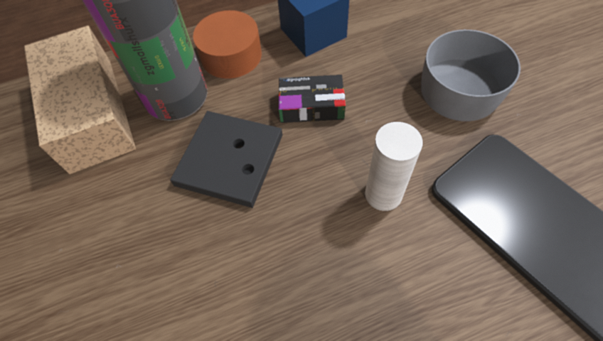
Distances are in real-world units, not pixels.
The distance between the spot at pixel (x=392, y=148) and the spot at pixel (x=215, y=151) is 13.6 cm.
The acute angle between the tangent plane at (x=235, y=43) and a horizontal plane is 0°.
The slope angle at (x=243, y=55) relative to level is 89°.
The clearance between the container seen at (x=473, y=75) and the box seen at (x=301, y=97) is 6.3 cm.
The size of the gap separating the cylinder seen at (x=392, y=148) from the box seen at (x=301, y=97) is 5.7 cm.
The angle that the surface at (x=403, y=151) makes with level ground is 0°.
